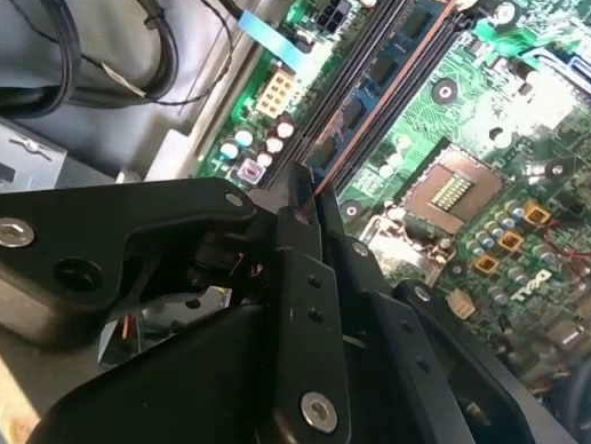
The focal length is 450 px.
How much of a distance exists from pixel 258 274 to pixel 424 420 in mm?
49

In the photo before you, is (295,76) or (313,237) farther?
(295,76)

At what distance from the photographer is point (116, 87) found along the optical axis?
216mm

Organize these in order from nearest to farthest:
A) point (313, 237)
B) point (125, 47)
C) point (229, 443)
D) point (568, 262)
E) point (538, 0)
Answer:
1. point (229, 443)
2. point (313, 237)
3. point (538, 0)
4. point (125, 47)
5. point (568, 262)

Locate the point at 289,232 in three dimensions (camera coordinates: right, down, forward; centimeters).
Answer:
(-0.1, 0.3, 11.1)

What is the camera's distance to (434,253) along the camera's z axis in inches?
9.84

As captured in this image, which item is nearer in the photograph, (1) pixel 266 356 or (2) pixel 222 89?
(1) pixel 266 356

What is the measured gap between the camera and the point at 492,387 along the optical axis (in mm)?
93

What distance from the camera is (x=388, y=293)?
10.9 cm

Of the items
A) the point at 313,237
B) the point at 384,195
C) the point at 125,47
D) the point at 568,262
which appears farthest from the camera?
the point at 568,262

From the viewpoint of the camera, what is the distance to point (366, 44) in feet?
0.622

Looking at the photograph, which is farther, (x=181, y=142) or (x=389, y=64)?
(x=181, y=142)

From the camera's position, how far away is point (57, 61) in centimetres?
21.1

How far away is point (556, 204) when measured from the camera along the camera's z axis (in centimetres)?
23.9

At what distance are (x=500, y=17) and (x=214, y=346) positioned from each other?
186 mm

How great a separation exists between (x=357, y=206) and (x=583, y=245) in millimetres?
130

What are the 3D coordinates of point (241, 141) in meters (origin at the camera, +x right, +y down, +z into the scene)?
(-0.025, -0.038, 0.210)

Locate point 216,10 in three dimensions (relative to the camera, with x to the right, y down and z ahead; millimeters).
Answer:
(-34, -90, 188)

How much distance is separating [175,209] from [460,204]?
0.595 feet

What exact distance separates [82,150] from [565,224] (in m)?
0.261

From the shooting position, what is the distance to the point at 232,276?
111 mm

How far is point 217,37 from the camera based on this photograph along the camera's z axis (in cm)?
20.6

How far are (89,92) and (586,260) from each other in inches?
10.98
